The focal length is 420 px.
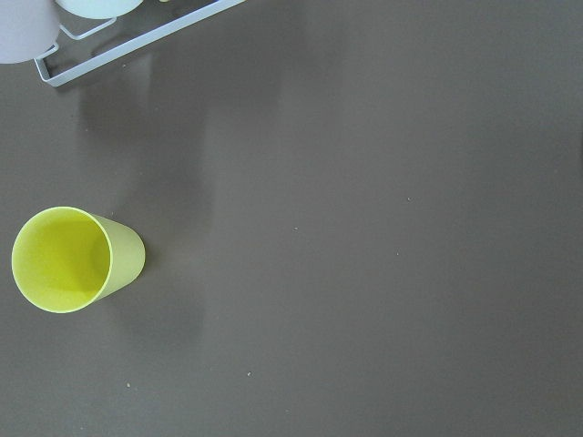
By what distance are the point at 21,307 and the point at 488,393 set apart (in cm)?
42.1

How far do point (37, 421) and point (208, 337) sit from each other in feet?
0.574

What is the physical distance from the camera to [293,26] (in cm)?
38.3

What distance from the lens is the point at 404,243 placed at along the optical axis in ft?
1.208

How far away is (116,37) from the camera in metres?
0.393

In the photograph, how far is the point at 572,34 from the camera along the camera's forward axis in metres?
0.368

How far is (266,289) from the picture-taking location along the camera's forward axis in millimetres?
374

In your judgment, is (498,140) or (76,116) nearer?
(498,140)

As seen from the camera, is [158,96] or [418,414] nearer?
[418,414]

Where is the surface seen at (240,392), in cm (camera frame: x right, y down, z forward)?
(-4.5, 15.1, 37.1)

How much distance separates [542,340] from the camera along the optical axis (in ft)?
1.172

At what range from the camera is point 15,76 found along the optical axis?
39.8 cm

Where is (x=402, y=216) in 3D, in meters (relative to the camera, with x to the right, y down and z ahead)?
(0.096, -0.004, 0.369)

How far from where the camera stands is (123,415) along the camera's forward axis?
37.7 cm

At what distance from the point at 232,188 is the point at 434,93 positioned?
0.197 metres

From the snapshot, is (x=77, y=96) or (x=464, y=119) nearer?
(x=464, y=119)

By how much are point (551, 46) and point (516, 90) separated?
4.9 cm

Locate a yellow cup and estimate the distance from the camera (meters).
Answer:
(68,259), 0.359 meters
